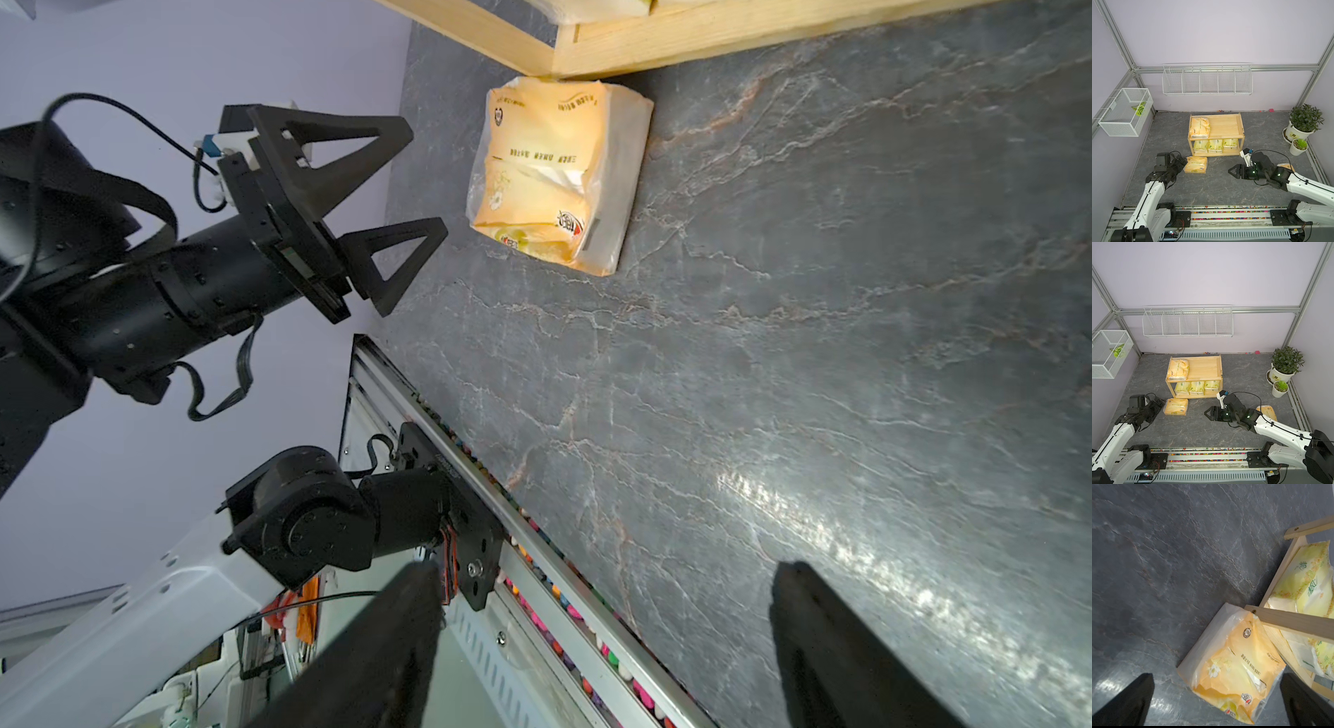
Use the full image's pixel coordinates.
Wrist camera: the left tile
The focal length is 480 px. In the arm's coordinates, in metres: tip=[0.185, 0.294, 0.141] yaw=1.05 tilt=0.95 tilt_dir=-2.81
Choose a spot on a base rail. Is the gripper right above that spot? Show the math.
Base rail: at (576, 590)
Where the gripper would land: (846, 493)
Gap right in the picture ≈ -0.163 m
Gap up in the picture ≈ -0.081 m
Picture right, in the arm's axes = (cos(yaw), sin(yaw)) = (cos(1.05), sin(1.05)) = (0.498, 0.867)
Picture up, in the arm's axes = (-sin(yaw), cos(yaw)) = (-0.867, 0.498)
Move = gap right · picture right + gap up · picture up = -0.163 · (0.498, 0.867) + (-0.081) · (-0.867, 0.498) = (-0.011, -0.182) m
New position = tip + move = (0.185, 0.294) + (-0.011, -0.182) = (0.174, 0.112) m
Distance to move = √((-0.011)² + (-0.182)²) = 0.182 m
Lined up (within 0.02 m)? 0.182 ≥ 0.02, so no
